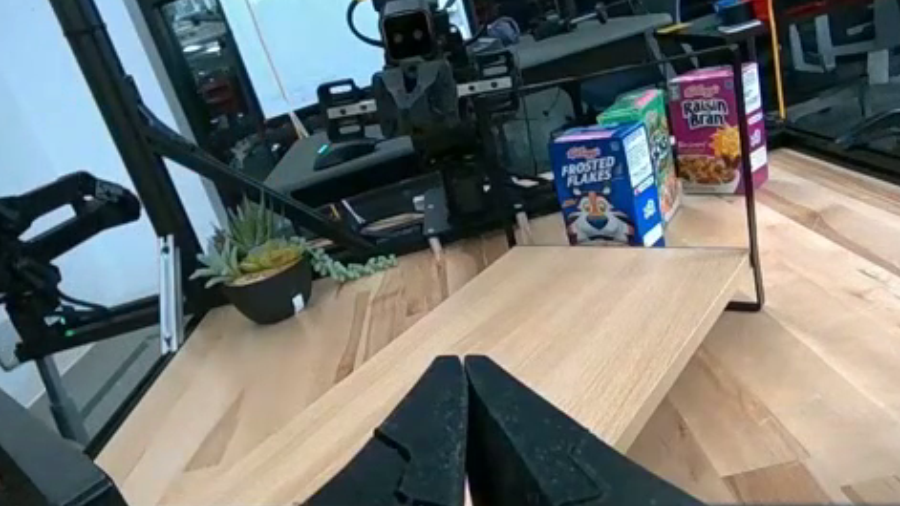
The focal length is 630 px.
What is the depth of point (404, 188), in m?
1.092
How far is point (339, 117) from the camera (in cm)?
59.8
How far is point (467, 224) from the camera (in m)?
0.754
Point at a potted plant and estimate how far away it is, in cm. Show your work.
Location: (258, 262)
Edges: (270, 324), (304, 241)
Span in the image = √((304 − 270)² + (324 − 241)²) = 90 px
Actual span ≈ 9.9 cm
Depth = focal length × actual span / span in the image = 630 × 9.9 / 90 = 69.3 cm
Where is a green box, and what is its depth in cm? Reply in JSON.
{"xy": [637, 107], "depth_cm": 52.5}
